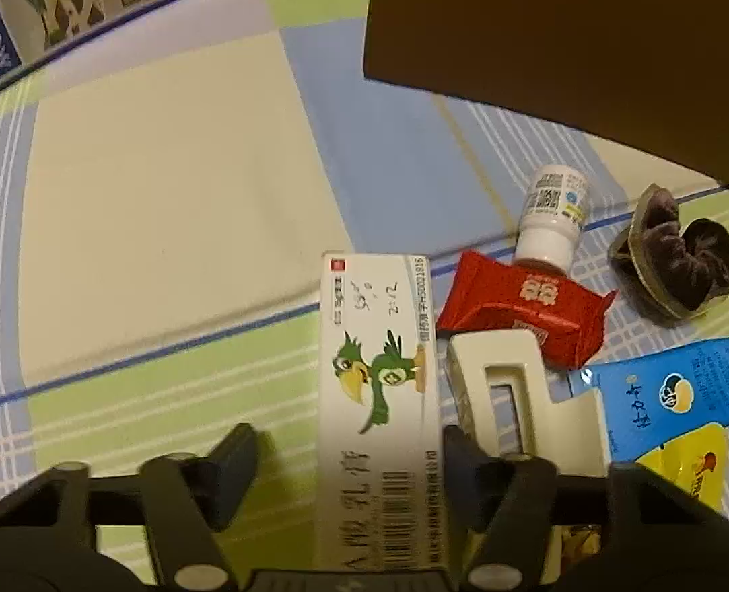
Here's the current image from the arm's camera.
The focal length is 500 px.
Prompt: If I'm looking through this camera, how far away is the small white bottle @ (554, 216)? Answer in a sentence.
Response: Looking through the camera, the small white bottle @ (554, 216) is about 19.3 cm away.

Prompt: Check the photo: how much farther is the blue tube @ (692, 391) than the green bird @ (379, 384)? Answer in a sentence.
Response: The blue tube @ (692, 391) is more remote from the camera than the green bird @ (379, 384) by 2.5 cm.

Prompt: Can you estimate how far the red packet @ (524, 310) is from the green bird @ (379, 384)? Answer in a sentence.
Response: Measured in 3D, the distance from the green bird @ (379, 384) to the red packet @ (524, 310) is 5.8 cm.

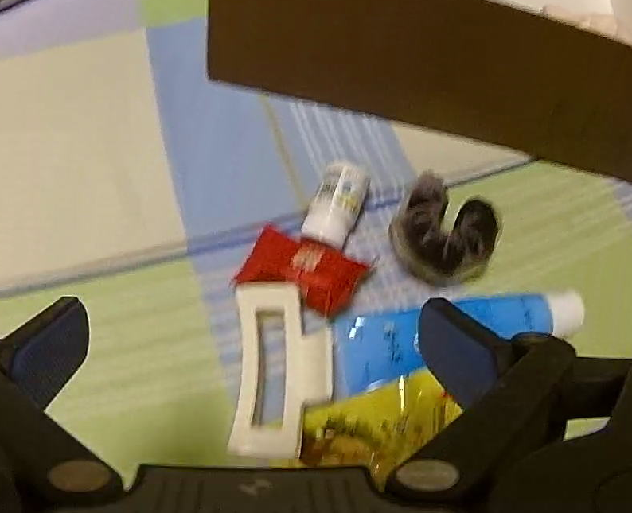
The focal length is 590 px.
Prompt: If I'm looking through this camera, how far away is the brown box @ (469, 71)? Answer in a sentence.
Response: Looking through the camera, the brown box @ (469, 71) is about 32.3 cm away.

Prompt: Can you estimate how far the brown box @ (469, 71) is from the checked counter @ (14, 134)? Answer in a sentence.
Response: Measured in 3D, the distance from the checked counter @ (14, 134) to the brown box @ (469, 71) is 27.5 cm.

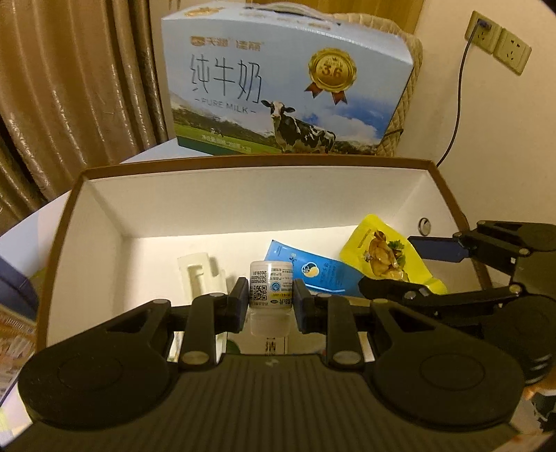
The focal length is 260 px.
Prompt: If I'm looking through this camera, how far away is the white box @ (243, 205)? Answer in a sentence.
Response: Looking through the camera, the white box @ (243, 205) is about 24.8 cm away.

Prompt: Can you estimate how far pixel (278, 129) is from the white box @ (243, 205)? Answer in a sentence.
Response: Measured in 3D, the distance from the white box @ (243, 205) to pixel (278, 129) is 10.6 cm.

